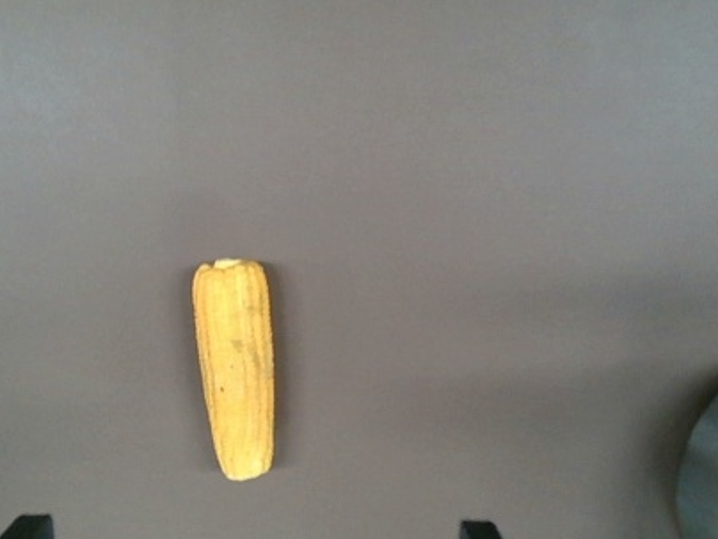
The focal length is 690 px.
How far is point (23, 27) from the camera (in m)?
0.463
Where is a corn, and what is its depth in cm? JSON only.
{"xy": [230, 287], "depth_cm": 45.0}
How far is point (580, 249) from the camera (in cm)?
48.3
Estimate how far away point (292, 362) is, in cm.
50.3
